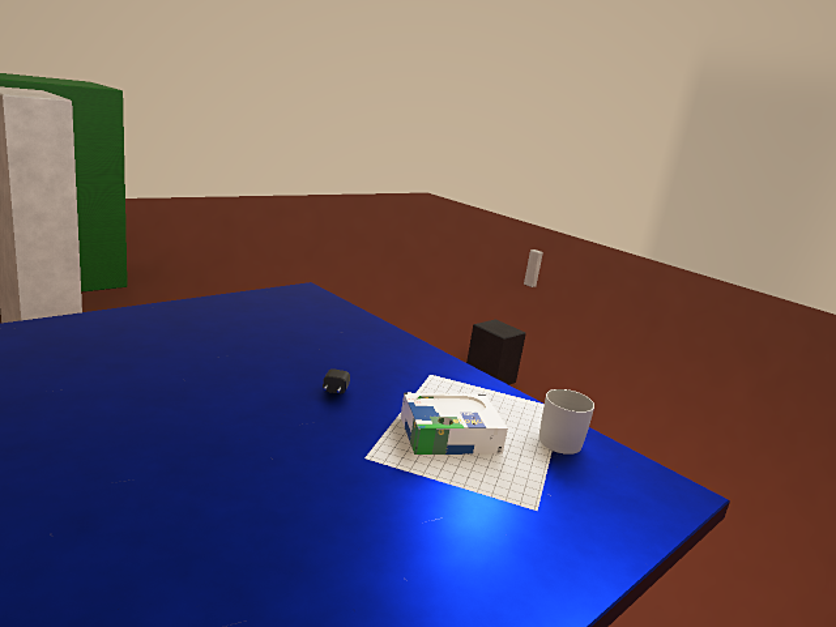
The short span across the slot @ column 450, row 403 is 1.8in.
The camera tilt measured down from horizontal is 20 degrees.
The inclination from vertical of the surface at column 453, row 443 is 0 degrees.
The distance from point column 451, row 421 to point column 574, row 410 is 7.4in.
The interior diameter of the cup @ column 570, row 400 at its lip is 2.4in.
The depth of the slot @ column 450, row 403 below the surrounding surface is 0.2in.
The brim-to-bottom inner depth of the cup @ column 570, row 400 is 2.5in.
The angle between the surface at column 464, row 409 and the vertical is 83 degrees.
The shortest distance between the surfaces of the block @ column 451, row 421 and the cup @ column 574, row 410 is 2.5in.
